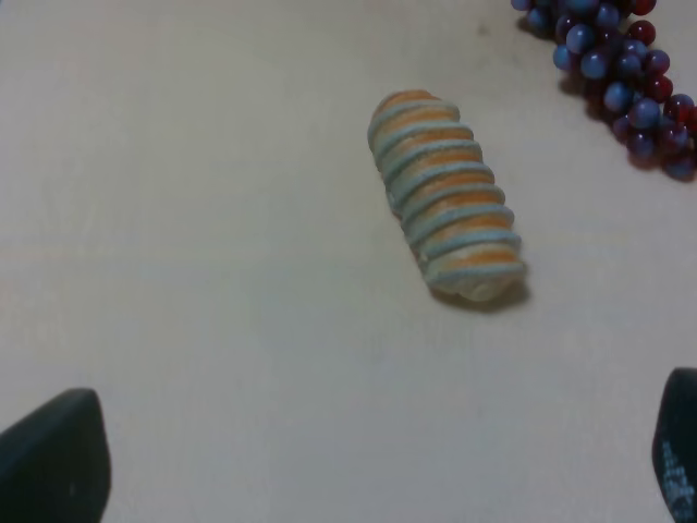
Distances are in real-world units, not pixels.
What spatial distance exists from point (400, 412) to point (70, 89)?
13.63 inches

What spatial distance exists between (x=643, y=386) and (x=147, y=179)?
343mm

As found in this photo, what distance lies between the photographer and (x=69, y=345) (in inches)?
15.31

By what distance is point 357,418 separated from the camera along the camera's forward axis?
36.8 centimetres

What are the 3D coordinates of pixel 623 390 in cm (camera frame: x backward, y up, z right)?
(-38.3, -7.2, 15.5)

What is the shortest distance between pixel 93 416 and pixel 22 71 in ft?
1.56

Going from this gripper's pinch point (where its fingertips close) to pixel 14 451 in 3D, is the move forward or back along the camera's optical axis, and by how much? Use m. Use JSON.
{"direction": "back", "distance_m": 0.026}

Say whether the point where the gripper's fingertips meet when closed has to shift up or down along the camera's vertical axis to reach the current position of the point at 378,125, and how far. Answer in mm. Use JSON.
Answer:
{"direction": "up", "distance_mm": 122}

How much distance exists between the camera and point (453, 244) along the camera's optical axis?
388 millimetres

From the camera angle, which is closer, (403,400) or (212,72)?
(403,400)

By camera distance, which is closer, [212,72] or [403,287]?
[403,287]

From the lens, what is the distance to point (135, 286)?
1.355 feet

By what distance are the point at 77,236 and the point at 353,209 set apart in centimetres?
18.1

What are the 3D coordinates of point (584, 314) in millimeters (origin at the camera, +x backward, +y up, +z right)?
(-412, -30, 142)

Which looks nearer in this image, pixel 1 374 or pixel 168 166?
pixel 1 374

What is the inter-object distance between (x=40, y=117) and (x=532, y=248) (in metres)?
0.36

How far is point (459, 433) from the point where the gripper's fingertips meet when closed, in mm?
254

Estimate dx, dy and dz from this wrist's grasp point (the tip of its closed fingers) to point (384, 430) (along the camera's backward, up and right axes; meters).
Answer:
(-0.240, -0.061, 0.013)

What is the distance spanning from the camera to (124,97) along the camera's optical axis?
1.635 ft

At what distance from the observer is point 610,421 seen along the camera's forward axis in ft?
1.22

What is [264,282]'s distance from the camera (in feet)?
1.37

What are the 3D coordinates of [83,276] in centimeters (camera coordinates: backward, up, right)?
(-41.6, -0.7, -16.9)

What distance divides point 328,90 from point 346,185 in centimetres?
9.3

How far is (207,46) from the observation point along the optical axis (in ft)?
1.74

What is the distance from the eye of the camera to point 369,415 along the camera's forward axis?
0.37 m
